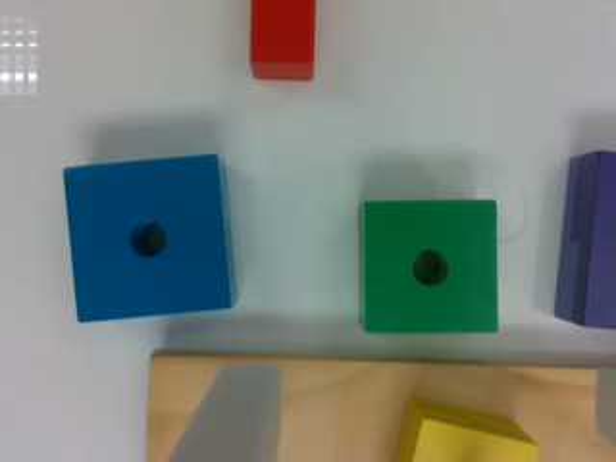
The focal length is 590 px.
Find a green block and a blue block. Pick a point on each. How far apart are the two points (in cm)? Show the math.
Green block: at (428, 251), depth ≈ 28.3 cm
Blue block: at (151, 226), depth ≈ 28.4 cm
Difference across the image ≈ 13.3 cm
Depth difference = 28.4 − 28.3 = 0.1 cm
Total distance = √(difference across the image² + depth difference²) = √(13.3² + 0.1²) = 13.3 cm
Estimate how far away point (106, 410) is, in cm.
29.5
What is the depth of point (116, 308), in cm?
26.6
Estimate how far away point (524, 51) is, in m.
0.296
